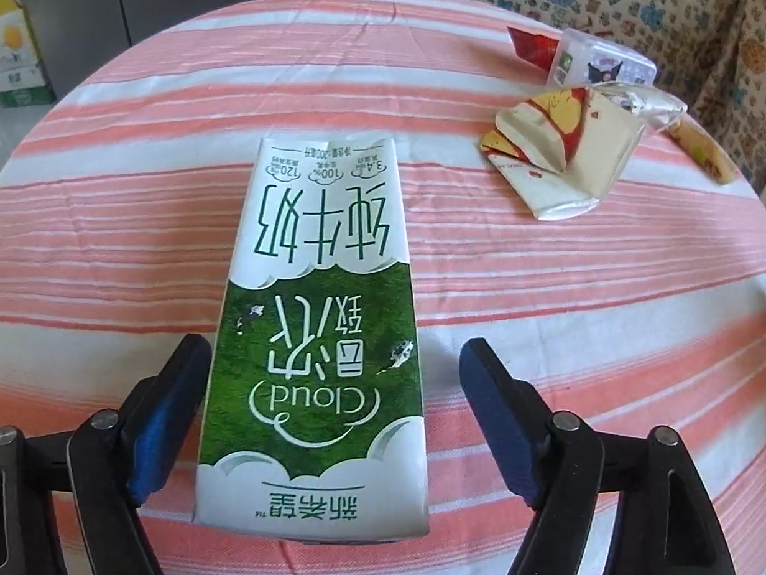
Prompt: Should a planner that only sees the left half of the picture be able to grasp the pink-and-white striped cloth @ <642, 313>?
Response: no

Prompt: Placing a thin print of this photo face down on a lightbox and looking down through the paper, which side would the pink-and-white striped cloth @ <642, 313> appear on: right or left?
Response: left

